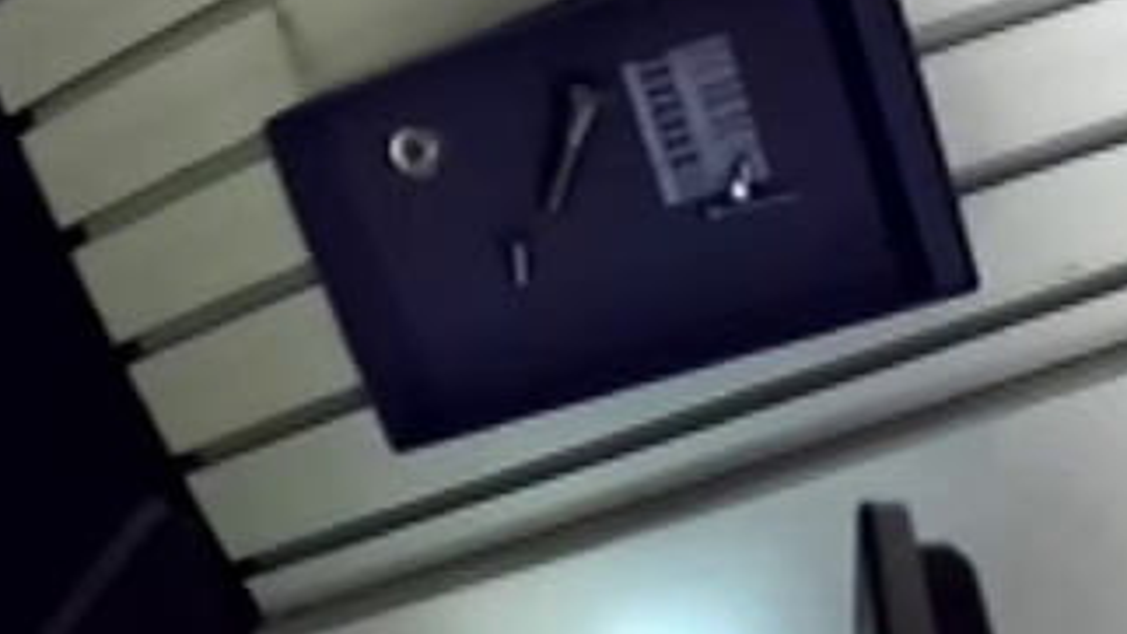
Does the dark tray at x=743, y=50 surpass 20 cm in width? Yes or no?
no
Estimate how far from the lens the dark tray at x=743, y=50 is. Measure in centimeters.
about 42.6 cm
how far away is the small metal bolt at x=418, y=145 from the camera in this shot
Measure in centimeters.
about 44.2 cm
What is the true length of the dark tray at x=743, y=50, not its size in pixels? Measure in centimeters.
about 20.7 cm
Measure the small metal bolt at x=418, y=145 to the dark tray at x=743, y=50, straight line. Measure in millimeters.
about 115 mm
